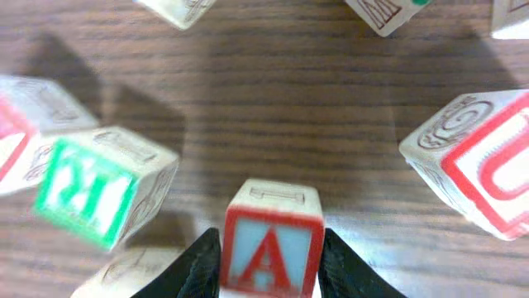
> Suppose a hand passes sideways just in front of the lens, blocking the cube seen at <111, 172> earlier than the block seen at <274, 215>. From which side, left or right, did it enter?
left
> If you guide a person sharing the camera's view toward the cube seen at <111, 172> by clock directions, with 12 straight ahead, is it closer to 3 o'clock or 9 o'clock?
9 o'clock
